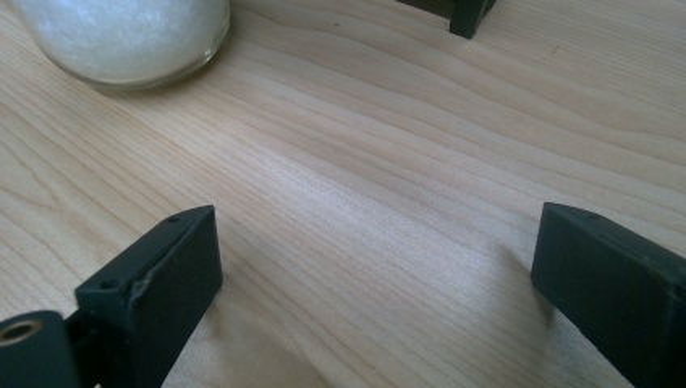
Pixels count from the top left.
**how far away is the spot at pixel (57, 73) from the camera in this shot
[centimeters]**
About 11.0 centimeters.

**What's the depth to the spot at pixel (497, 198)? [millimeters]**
About 89 millimeters.

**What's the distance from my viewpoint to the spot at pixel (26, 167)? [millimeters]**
About 94 millimeters.

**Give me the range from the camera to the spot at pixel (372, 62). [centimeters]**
About 11.2 centimeters.

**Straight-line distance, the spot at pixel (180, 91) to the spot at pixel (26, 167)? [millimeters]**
About 45 millimeters.

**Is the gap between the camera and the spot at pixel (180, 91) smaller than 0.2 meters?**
Yes.

